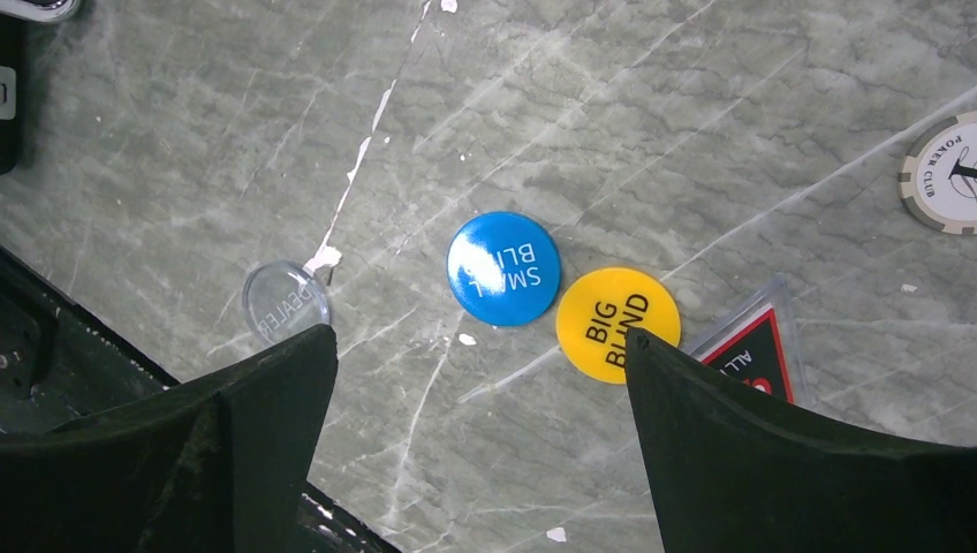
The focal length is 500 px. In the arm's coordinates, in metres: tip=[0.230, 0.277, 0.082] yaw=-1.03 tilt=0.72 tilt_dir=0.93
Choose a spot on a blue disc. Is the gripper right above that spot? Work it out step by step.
Blue disc: at (504, 269)
Spot straight below the gripper: (534, 286)
Gap right in the image: about -0.014 m
Gap up in the image: about 0.006 m
Image right, in the arm's axes = (cos(yaw), sin(yaw)) = (cos(-1.03), sin(-1.03)) = (0.515, -0.857)
Image up, in the arm's axes = (-sin(yaw), cos(yaw)) = (0.857, 0.515)
Move = gap right * image right + gap up * image up = -0.014 * (0.515, -0.857) + 0.006 * (0.857, 0.515) = (-0.002, 0.015) m
Goal = tip + move = (0.230, 0.277) + (-0.002, 0.015) = (0.228, 0.292) m
Distance to move = sqrt((-0.002)^2 + 0.015^2) = 0.015 m
Lined up (within 0.02 m)? 0.015 < 0.02, so yes
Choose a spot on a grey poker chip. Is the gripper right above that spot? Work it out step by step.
Grey poker chip: at (946, 173)
Spot straight below the gripper: (534, 286)
Gap right in the image: about 0.138 m
Gap up in the image: about 0.047 m
Image right, in the arm's axes = (cos(yaw), sin(yaw)) = (cos(-1.03), sin(-1.03)) = (0.515, -0.857)
Image up, in the arm's axes = (-sin(yaw), cos(yaw)) = (0.857, 0.515)
Move = gap right * image right + gap up * image up = 0.138 * (0.515, -0.857) + 0.047 * (0.857, 0.515) = (0.111, -0.094) m
Goal = tip + move = (0.230, 0.277) + (0.111, -0.094) = (0.341, 0.183) m
Distance to move = sqrt(0.111^2 + (-0.094)^2) = 0.145 m
Lined up (within 0.02 m)? 0.145 >= 0.02, so no
